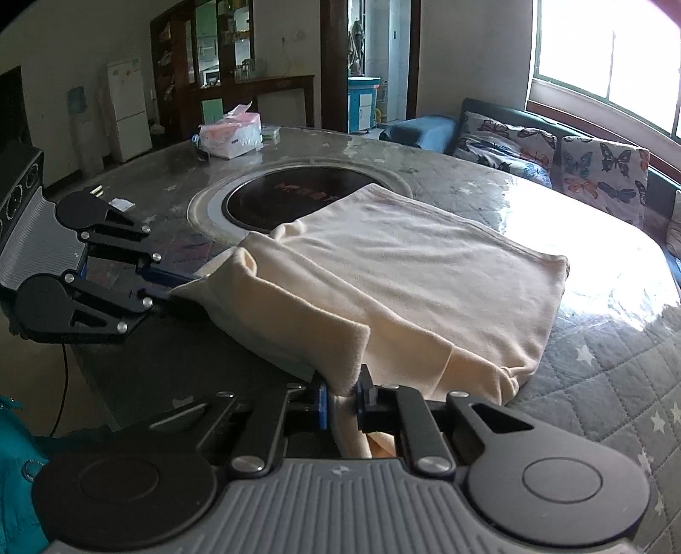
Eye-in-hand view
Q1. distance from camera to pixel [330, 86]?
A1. 90.8 in.

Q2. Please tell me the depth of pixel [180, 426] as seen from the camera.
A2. 2.8 in.

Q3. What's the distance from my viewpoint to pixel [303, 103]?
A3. 95.1 in.

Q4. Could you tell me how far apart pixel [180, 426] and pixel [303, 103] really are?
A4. 115.5 in.

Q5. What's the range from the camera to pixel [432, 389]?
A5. 6.9 in.

